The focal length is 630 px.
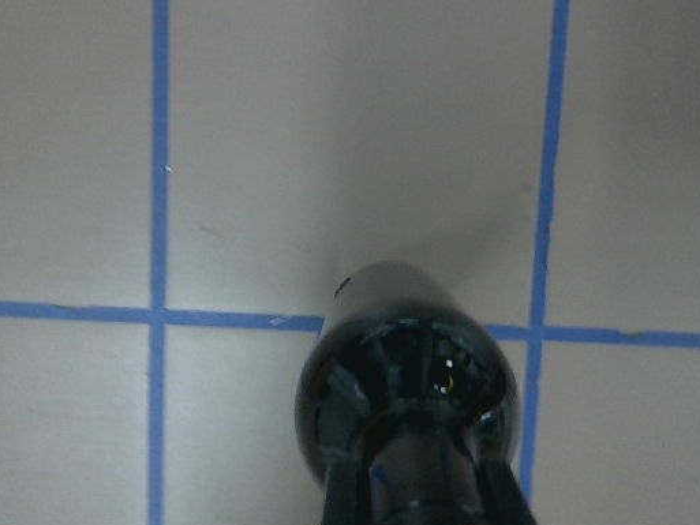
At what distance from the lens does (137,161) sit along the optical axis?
0.398 meters

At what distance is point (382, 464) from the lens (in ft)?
0.504

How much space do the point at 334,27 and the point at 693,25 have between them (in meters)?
0.223

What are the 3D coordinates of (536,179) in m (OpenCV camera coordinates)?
(0.118, -0.053, 0.396)

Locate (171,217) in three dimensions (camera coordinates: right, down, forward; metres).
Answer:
(-0.112, -0.028, 0.401)

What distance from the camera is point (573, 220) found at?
15.65 inches

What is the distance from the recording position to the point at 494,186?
39.6 centimetres

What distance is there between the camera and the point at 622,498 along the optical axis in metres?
0.413

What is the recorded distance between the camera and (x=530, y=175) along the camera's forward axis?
0.396 meters

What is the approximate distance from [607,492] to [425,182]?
240 mm

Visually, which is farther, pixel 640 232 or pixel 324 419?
pixel 640 232

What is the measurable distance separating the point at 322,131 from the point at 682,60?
0.752 ft

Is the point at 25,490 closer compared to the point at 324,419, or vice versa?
the point at 324,419

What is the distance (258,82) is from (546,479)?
31.7 cm

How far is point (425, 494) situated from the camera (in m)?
0.131

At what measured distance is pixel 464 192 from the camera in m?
0.397

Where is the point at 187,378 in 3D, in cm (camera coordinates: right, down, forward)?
(-10.4, 7.5, 40.9)

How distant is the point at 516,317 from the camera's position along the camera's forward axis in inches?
15.88

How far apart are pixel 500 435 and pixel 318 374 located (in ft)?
0.195

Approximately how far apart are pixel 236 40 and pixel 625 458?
36.7cm
